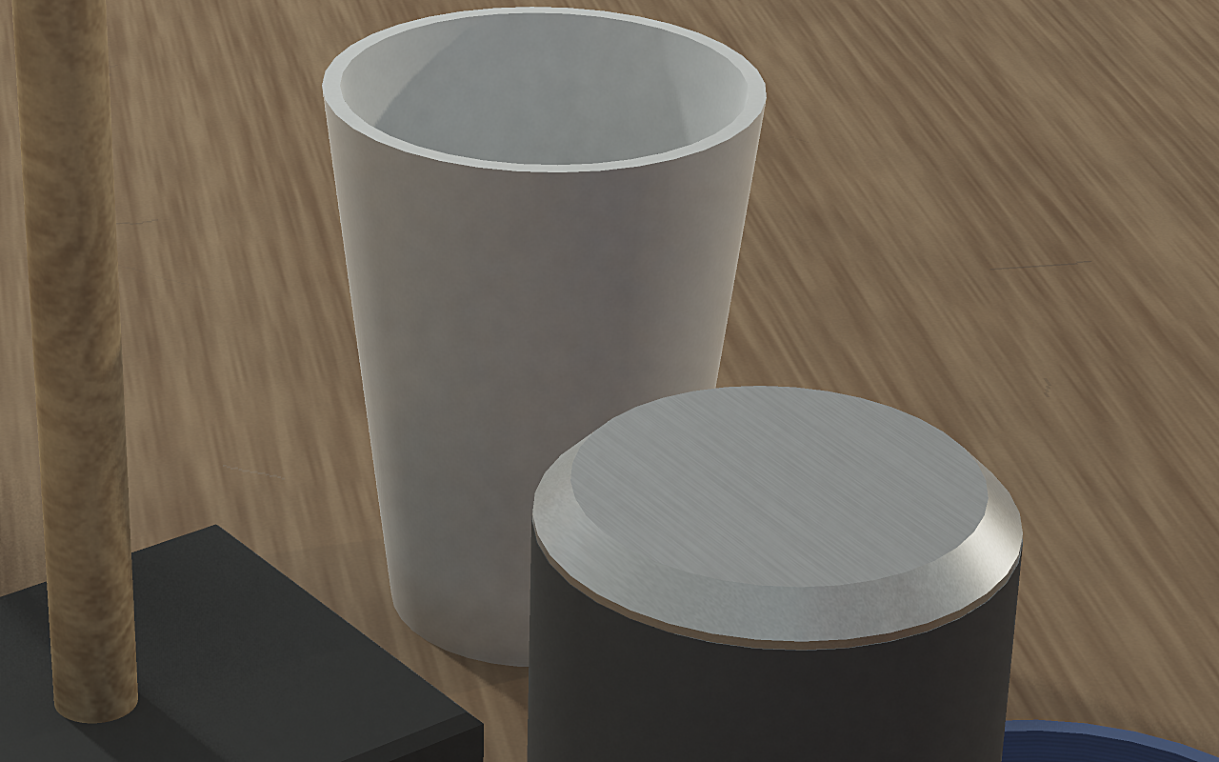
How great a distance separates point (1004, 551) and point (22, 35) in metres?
0.19

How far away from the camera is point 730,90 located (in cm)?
55.5

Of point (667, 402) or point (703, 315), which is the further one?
point (703, 315)

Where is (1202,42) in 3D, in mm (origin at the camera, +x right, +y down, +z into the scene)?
(156, -89, 848)

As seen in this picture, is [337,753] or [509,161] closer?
[337,753]

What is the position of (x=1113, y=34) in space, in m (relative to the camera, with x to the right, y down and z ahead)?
(0.133, -0.091, 0.851)

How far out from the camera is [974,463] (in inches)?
13.86

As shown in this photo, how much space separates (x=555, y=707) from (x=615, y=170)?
17.9 cm

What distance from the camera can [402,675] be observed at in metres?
0.53

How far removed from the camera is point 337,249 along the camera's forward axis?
0.72 metres

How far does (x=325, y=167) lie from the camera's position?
0.76 meters

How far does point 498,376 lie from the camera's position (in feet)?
1.74

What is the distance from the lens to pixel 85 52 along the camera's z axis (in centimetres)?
46.7

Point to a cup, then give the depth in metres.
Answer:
(526,270), 0.519 metres

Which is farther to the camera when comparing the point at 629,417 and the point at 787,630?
the point at 629,417

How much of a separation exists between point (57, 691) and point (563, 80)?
0.472 ft

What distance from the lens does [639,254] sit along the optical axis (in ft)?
1.71

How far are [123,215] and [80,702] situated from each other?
0.23m
